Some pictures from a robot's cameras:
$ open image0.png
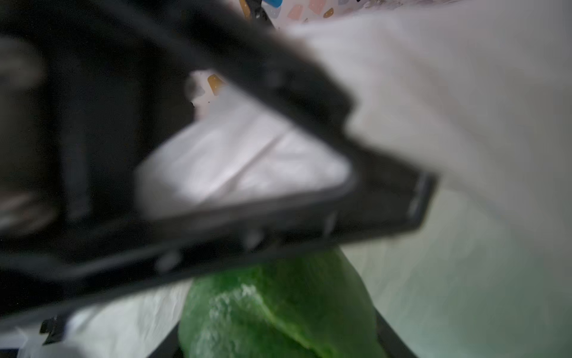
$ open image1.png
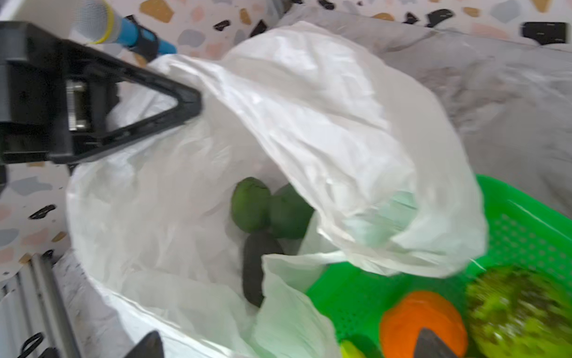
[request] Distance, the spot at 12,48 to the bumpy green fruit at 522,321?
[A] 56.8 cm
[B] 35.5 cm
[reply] B
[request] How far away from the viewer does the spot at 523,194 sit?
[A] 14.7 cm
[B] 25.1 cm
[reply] B
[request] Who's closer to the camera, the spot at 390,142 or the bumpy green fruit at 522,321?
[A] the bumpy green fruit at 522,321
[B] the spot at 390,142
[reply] B
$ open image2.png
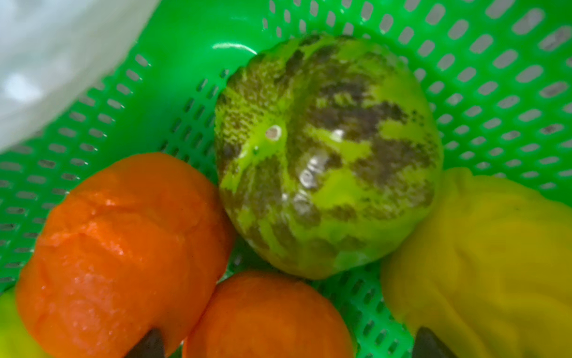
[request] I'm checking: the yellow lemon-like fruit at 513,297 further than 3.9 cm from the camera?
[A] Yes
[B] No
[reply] A
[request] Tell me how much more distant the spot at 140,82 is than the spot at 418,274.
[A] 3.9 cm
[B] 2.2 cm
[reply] A
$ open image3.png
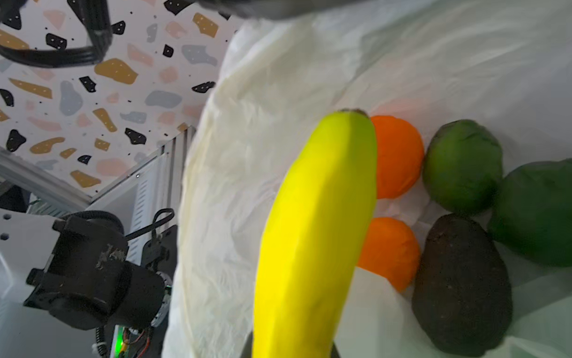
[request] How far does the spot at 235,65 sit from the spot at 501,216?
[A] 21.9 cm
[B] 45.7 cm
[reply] A
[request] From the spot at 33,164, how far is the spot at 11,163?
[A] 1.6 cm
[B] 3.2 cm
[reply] B
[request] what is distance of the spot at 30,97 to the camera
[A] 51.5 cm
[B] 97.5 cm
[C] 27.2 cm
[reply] A
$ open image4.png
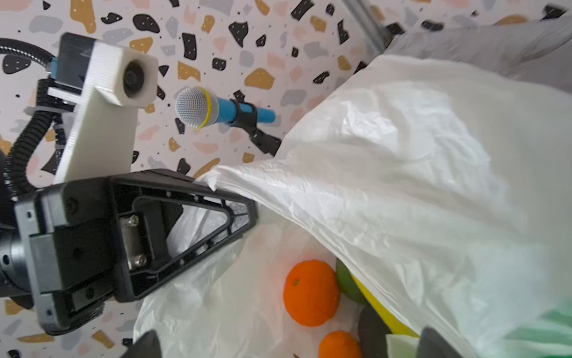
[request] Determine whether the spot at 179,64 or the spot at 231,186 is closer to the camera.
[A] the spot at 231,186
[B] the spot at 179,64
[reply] A
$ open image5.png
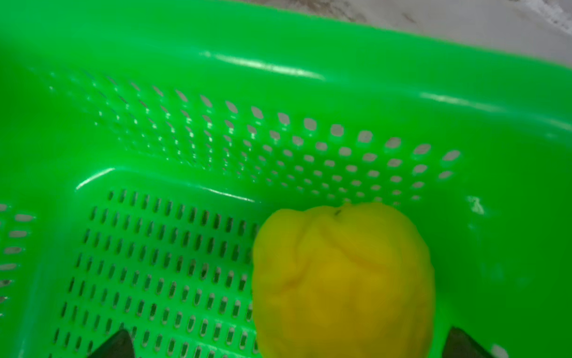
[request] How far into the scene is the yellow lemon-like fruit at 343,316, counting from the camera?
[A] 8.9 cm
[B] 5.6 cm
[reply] A
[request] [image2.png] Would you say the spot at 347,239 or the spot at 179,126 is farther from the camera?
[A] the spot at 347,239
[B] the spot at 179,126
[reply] B
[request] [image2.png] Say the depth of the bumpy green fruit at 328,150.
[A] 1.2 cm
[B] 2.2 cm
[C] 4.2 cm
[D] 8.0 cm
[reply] D
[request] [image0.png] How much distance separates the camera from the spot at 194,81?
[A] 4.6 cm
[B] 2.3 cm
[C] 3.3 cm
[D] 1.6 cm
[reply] A
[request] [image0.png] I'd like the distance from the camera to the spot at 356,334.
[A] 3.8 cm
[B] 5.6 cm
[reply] B
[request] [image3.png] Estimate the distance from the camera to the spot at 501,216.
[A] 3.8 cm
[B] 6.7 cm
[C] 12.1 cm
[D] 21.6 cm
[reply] D
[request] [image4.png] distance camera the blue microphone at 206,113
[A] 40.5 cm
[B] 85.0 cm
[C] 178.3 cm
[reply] A
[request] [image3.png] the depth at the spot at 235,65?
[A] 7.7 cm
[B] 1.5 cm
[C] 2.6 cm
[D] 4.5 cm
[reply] A
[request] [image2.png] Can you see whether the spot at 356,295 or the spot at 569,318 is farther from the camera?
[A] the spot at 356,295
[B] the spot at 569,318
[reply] A
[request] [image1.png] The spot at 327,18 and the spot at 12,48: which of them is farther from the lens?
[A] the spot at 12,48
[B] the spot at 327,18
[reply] B
